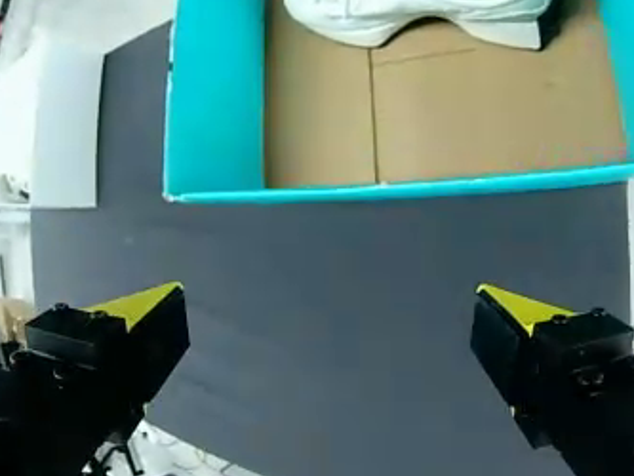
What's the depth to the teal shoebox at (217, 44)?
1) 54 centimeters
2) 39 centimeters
2
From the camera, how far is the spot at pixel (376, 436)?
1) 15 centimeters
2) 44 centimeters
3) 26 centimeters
2
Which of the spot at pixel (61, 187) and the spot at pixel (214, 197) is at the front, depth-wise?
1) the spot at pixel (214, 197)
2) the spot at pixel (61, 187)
1
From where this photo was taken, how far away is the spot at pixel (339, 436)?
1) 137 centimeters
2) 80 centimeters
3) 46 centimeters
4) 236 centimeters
3
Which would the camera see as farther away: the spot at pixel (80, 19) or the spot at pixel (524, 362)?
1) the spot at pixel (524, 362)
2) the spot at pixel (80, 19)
2
